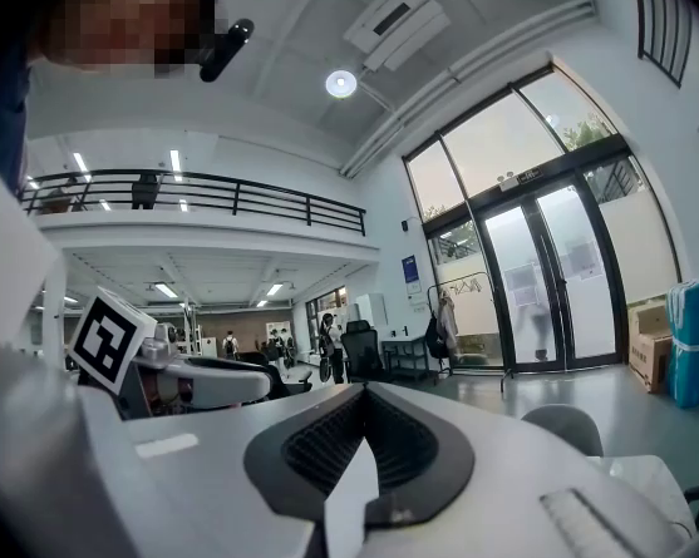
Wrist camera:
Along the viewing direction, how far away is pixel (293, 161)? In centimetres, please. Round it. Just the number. 353
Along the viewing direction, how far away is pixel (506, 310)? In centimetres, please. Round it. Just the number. 201
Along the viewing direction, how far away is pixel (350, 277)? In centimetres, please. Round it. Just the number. 451
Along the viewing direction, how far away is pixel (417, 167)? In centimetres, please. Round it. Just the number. 328
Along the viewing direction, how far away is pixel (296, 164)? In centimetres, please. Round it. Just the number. 356
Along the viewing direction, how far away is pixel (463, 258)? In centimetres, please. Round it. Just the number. 257
